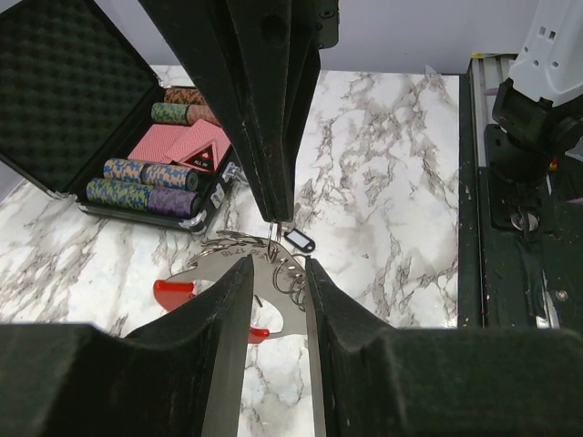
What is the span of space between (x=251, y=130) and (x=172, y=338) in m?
0.083

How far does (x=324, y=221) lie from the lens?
482 mm

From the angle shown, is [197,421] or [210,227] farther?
[210,227]

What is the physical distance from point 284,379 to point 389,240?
20.9 centimetres

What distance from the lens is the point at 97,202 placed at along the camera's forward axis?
51.3 centimetres

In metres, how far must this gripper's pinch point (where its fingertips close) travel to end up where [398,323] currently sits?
0.282

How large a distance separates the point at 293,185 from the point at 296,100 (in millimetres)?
37

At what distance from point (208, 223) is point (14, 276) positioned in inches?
10.98

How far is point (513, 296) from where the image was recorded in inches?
15.40

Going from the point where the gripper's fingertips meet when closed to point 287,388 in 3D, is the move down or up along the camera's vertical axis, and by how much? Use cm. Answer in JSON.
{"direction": "down", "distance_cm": 14.9}

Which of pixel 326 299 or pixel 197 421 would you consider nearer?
pixel 197 421

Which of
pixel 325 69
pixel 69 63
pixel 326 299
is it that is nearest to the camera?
pixel 326 299

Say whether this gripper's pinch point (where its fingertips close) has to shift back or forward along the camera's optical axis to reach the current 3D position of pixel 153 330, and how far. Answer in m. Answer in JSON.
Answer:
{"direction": "back", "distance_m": 0.074}

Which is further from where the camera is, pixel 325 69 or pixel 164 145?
pixel 325 69

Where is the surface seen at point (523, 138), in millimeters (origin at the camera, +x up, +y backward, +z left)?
(96, -403, -262)

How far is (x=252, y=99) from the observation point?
0.121 m

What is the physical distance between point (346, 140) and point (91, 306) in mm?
434

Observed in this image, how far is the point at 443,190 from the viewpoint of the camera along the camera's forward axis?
1.608 ft

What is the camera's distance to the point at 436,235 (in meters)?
0.448

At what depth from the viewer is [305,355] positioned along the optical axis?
1.241ft

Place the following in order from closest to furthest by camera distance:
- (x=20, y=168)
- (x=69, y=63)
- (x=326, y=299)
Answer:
(x=326, y=299) < (x=20, y=168) < (x=69, y=63)

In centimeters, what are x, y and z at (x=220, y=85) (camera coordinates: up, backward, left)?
(4.6, -11.8, 2.4)

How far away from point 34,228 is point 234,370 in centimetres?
58.0

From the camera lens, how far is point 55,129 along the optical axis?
519mm

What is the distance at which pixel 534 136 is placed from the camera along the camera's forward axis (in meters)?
0.386

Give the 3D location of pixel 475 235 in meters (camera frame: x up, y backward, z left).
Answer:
(-0.016, -0.449, -0.229)

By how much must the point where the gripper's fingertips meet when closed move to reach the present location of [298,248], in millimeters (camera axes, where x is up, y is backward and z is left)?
(-15, -310, -12)
